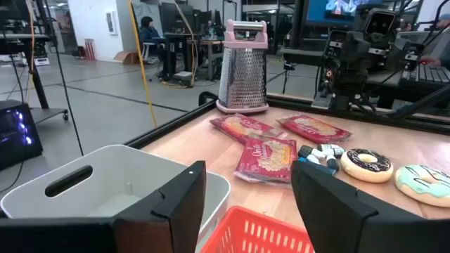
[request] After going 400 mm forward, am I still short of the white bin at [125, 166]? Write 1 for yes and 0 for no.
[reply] 0
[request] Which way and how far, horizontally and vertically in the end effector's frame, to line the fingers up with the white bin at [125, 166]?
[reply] Move the gripper 15 cm to the left and 10 cm down.
